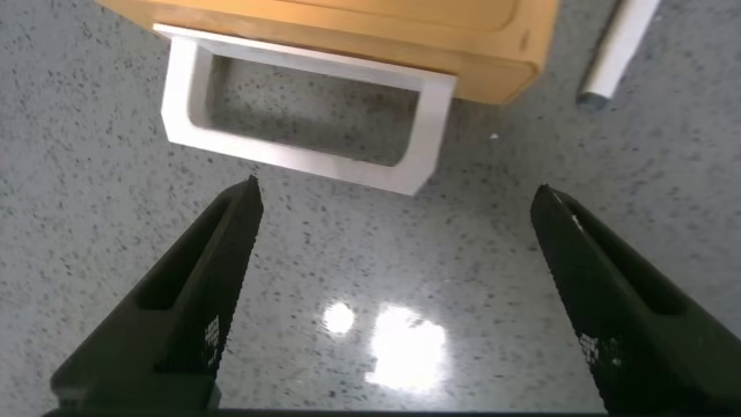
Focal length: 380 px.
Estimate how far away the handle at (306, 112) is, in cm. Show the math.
Physical span ≈ 14.5 cm
Edges: (165, 86), (442, 137)
Span in pixels = √((442 - 165)² + (137 - 86)²) = 282 px
Depth = focal length × physical span / span in pixels = 380 × 14.5 / 282 = 19.5 cm
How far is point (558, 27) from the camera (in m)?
0.205
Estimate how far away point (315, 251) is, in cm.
23.4
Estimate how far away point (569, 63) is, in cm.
20.6
